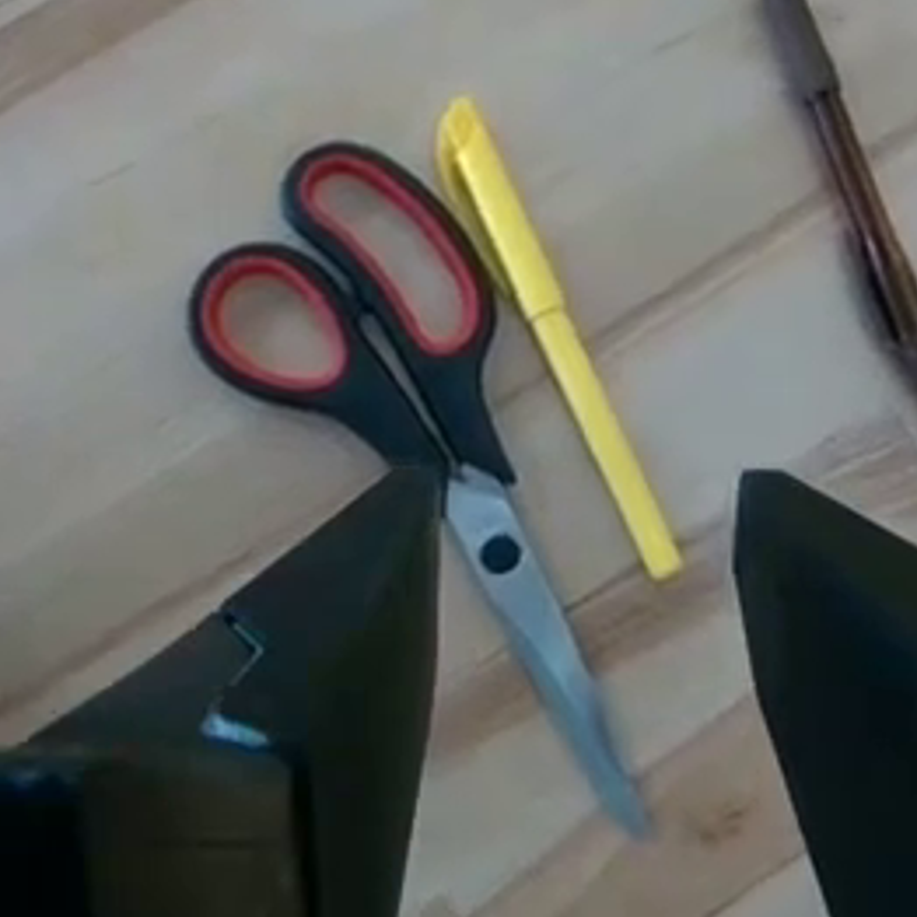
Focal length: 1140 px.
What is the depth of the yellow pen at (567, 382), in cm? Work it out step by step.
Real size ≈ 13.4 cm
Edge pixels: (445, 116), (656, 577)
Apparent size = sqrt((656 - 445)^2 + (577 - 116)^2) = 507 px
Depth = focal length * real size / apparent size = 1140 * 13.4 / 507 = 30.1 cm
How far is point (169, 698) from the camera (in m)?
0.063
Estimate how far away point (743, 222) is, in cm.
31.0
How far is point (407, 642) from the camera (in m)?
0.084
